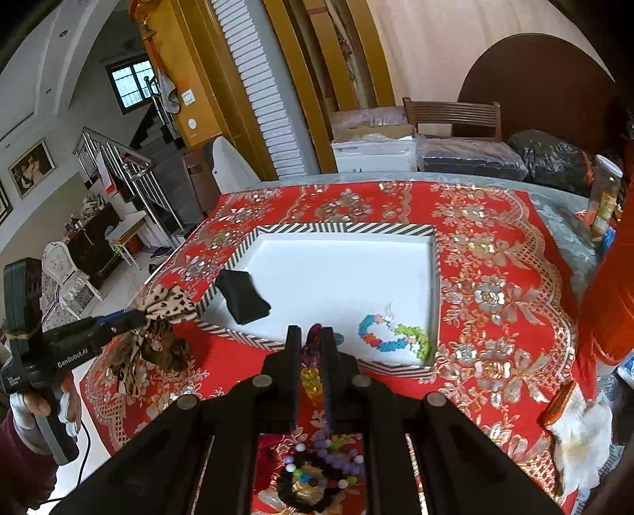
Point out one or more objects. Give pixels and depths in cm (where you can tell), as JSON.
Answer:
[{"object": "leopard-print hair bow", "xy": [159, 333], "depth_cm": 22.8}, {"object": "multicoloured bead bracelet", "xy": [392, 335]}, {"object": "beaded bracelet", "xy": [311, 378]}, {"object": "white tray", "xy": [337, 230], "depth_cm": 40.5}, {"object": "red embroidered tablecloth", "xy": [495, 277], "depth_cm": 26.6}]

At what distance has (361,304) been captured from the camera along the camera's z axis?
1.015 feet

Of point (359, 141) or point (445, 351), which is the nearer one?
point (445, 351)

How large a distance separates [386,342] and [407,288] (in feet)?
0.291

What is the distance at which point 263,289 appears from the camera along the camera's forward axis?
38.4 cm

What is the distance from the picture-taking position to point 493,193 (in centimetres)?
39.6

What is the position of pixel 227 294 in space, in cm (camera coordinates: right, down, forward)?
(-11.7, 3.5, 35.0)

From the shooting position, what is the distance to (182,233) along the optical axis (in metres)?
2.264

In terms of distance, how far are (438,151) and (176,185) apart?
2739mm

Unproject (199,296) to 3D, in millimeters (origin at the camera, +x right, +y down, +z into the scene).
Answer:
(-199, 47, 422)

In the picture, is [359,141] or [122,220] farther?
[122,220]

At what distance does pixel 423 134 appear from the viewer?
0.789 m

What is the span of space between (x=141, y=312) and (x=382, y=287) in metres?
0.298

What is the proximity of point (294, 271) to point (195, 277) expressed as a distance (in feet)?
0.754

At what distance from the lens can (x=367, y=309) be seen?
30.2cm

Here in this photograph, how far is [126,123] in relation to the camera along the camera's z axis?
2.770m

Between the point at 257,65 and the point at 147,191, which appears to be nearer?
the point at 257,65

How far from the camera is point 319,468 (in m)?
0.176
